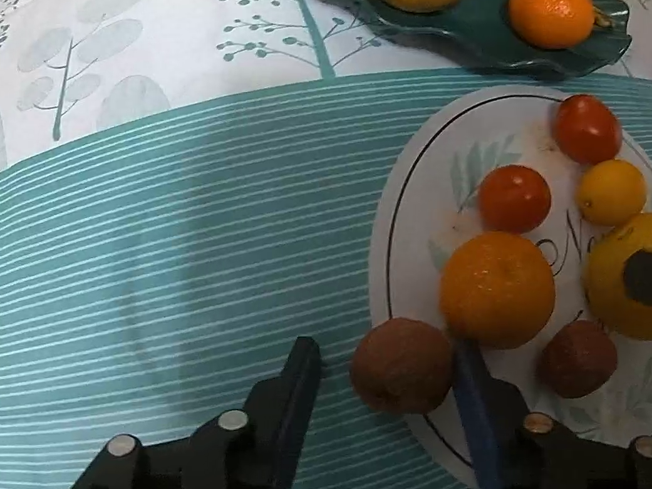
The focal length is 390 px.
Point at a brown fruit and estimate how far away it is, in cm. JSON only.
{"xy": [402, 364], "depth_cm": 10.5}
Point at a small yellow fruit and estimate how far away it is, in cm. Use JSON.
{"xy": [612, 193], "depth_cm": 14.4}
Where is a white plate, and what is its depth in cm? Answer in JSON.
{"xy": [414, 178], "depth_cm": 15.0}
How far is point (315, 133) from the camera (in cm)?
14.5
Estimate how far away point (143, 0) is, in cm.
14.2
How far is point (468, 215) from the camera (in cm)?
15.1
